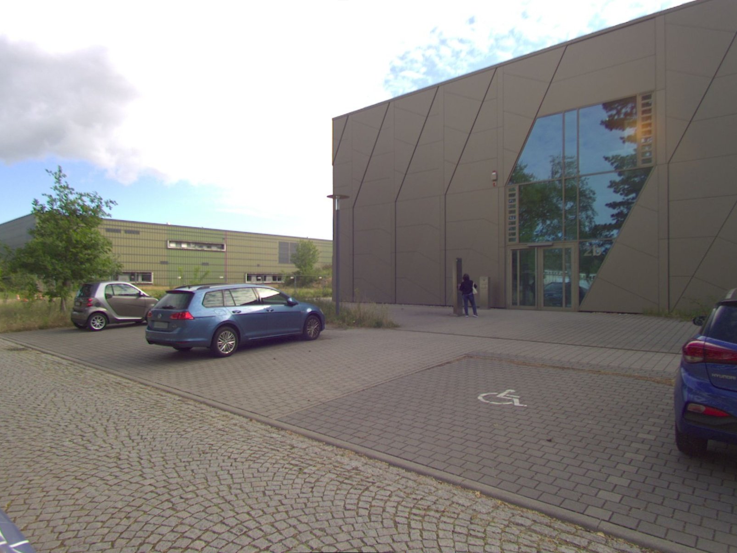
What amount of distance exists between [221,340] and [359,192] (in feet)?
52.2

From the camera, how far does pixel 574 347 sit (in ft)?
32.8

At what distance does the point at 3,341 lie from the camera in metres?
12.8

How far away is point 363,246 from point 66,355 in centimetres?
1552

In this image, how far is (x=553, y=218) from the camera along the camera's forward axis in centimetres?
4088

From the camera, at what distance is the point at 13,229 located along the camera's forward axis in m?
65.5

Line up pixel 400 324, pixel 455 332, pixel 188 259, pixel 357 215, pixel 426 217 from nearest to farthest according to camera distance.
pixel 455 332 < pixel 400 324 < pixel 426 217 < pixel 357 215 < pixel 188 259

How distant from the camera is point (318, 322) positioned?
11.7 meters

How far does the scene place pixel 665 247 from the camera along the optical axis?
614 inches

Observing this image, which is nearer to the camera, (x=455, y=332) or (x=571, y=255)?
(x=455, y=332)

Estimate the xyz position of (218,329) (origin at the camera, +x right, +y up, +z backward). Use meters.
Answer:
(-3.08, -1.04, -9.28)

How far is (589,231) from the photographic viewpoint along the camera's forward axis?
41869mm

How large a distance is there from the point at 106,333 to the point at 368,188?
14058mm

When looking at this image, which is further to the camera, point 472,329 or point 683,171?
point 683,171

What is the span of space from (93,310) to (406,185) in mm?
14191

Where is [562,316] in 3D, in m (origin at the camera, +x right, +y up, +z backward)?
(6.58, -1.32, -15.97)

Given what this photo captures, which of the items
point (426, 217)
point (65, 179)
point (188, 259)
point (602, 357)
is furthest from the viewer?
point (188, 259)

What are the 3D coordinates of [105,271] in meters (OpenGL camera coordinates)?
(-10.97, 0.21, -18.68)

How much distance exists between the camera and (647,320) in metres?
14.5

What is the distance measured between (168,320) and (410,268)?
14205 mm

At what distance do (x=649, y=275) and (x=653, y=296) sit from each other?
687 mm

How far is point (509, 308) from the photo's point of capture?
18929mm

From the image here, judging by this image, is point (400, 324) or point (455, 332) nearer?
point (455, 332)
